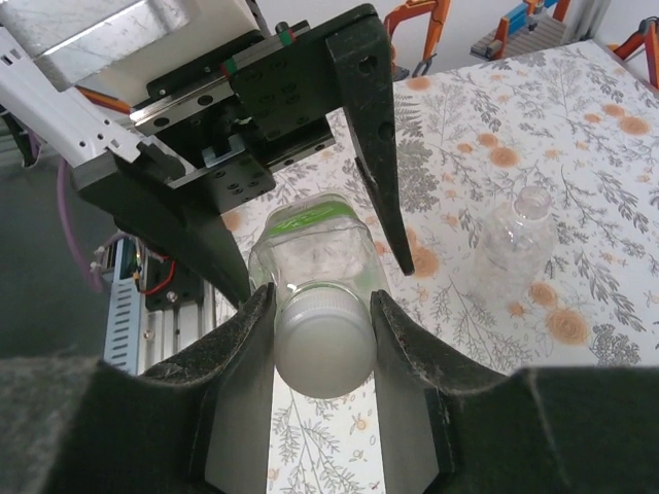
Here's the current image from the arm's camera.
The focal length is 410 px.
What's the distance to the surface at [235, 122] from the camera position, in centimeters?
approx. 18.1 centimeters
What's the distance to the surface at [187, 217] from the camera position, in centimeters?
approx. 19.1 centimeters
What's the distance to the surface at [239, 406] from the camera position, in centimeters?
approx. 7.7 centimeters
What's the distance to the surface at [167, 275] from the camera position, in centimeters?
approx. 51.0 centimeters
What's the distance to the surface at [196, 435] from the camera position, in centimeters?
approx. 5.6 centimeters
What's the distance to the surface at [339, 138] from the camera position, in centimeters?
approx. 64.1 centimeters
